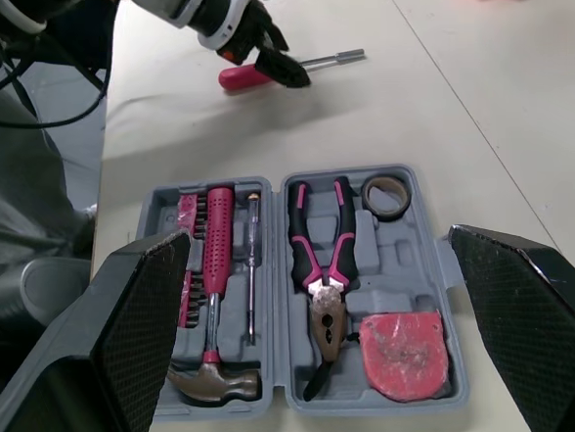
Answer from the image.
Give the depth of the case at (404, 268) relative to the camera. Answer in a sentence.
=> By my estimate, the case at (404, 268) is 29.7 centimeters from the camera.
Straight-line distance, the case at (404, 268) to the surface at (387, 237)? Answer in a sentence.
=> The case at (404, 268) and the surface at (387, 237) are 3.1 centimeters apart.
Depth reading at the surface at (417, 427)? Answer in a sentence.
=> Seen from the camera, the surface at (417, 427) lies at a depth of 24.6 centimeters.
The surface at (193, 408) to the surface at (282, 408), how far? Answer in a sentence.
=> In the real scene, the surface at (193, 408) and the surface at (282, 408) are separated by 6.0 centimeters, point to point.
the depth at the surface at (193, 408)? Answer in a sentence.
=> In this image, the depth of the surface at (193, 408) is roughly 25.9 centimeters.
